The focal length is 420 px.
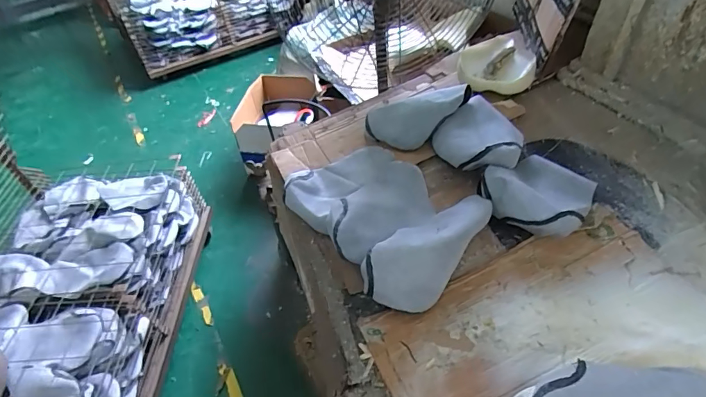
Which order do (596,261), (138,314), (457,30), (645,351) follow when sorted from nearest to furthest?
(645,351), (596,261), (138,314), (457,30)

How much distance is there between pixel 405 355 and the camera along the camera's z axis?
0.693 meters

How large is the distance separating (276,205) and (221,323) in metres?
0.640

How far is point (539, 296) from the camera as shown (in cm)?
73.8

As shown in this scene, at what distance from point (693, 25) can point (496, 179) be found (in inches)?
20.80

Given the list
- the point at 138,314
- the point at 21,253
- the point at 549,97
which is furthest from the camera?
the point at 21,253

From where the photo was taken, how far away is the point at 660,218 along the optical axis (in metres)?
0.829

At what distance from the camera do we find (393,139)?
1007 millimetres

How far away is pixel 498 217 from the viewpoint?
81.9 centimetres

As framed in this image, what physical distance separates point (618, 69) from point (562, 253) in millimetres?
541

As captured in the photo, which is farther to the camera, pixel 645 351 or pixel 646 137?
pixel 646 137

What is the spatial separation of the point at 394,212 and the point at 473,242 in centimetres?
17.2

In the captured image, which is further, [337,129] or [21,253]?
[21,253]

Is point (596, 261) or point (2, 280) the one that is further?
point (2, 280)

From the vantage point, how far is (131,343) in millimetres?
1288

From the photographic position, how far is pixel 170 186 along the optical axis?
5.281ft

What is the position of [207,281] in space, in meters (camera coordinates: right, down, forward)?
(-0.611, 0.348, 1.767)

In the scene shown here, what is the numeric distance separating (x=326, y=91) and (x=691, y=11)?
115.3 cm

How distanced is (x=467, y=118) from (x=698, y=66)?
1.571ft

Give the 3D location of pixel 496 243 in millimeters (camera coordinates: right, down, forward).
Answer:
(286, 89, 831)

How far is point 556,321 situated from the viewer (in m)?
0.701

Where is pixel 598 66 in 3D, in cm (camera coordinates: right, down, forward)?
(62.9, -33.7, 106.5)

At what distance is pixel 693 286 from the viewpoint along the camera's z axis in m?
0.723
